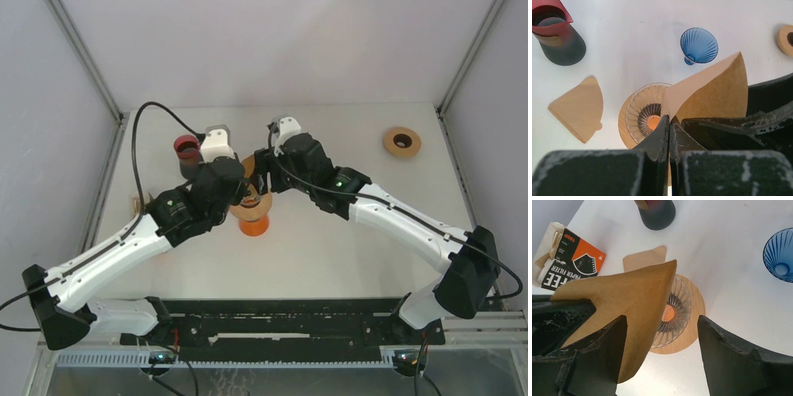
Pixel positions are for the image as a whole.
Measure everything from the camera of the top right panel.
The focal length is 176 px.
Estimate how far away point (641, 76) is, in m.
0.45
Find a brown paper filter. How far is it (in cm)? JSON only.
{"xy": [709, 87], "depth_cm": 14.2}
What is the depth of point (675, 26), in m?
0.52
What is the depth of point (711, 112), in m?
0.15
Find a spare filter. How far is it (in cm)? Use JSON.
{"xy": [579, 108], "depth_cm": 39.5}
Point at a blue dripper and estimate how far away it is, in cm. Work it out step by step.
Position in the image: (699, 43)
Edge pixels: (697, 27), (701, 63)
Apparent size = sqrt((701 - 697)^2 + (63 - 27)^2) = 36 px
Physical size ≈ 8.6 cm
Depth = focal length * physical size / apparent size = 176 * 8.6 / 36 = 42.0 cm
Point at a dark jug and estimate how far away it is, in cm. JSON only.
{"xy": [550, 30], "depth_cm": 31.1}
